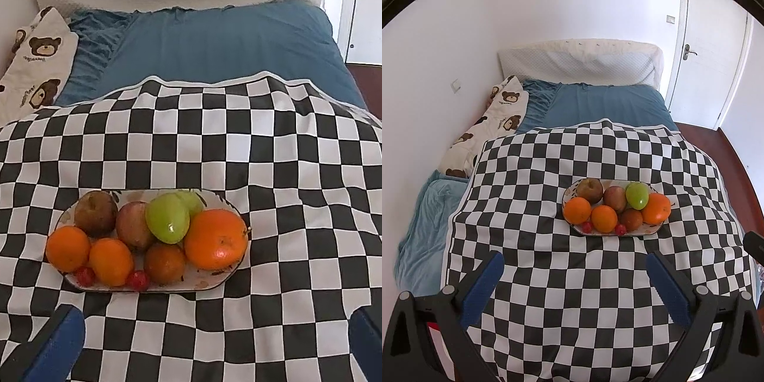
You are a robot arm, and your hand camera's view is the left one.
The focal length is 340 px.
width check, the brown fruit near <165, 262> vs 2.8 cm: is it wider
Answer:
yes
